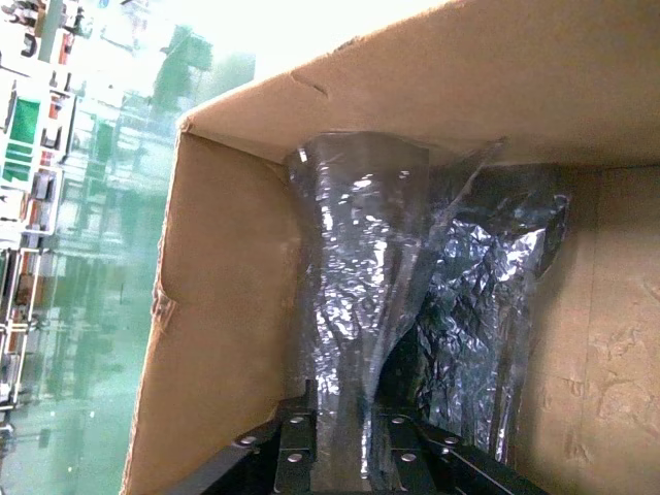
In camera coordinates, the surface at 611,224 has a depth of 211 mm.
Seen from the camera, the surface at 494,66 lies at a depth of 137 mm.
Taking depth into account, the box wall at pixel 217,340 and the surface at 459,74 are 207 mm apart.
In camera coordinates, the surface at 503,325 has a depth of 228 mm.
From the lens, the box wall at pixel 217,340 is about 261 mm away.
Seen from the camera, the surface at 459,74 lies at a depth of 145 mm.
